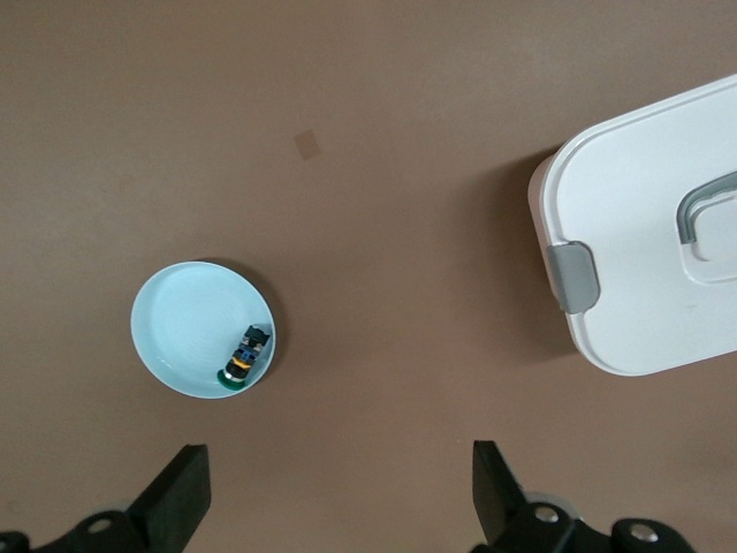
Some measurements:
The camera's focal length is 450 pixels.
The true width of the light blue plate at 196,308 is 7.2 inches.
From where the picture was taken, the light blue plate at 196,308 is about 22.4 inches away.
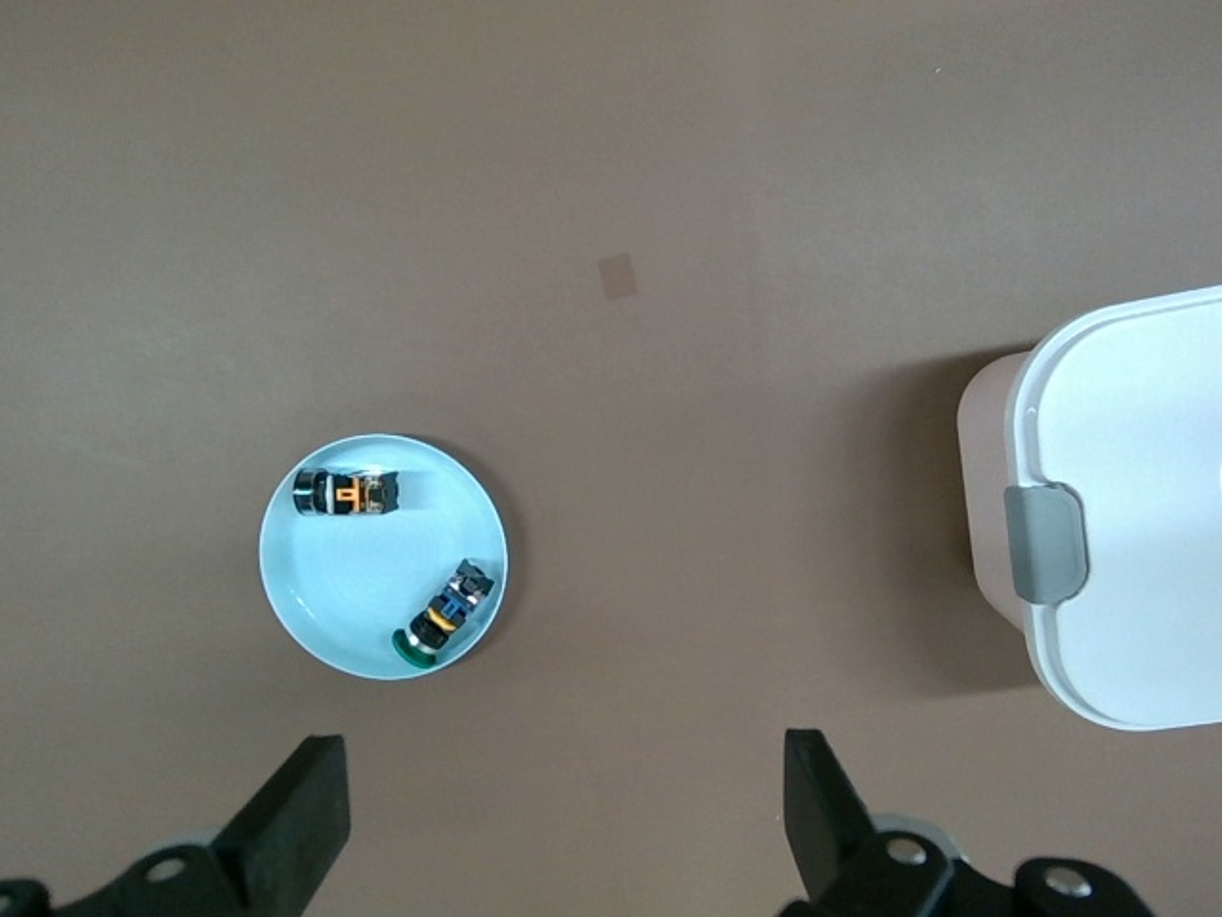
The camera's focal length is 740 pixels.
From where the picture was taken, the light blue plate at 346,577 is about 22.1 inches away.
